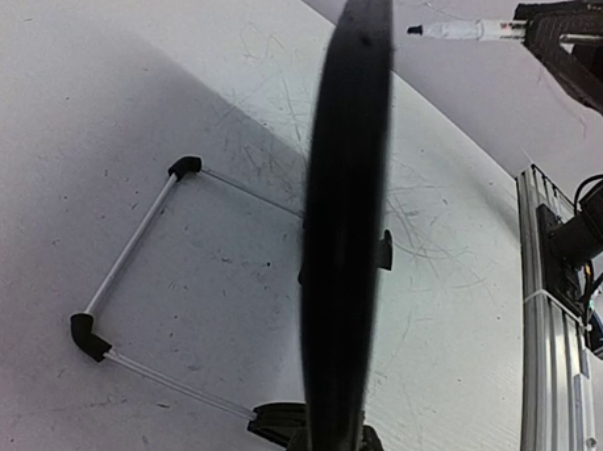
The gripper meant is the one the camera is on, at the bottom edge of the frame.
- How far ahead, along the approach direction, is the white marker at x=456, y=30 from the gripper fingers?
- around 14 cm
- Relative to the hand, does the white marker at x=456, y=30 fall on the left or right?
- right
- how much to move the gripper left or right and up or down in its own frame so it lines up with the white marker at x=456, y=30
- 5 cm to the right, 8 cm up
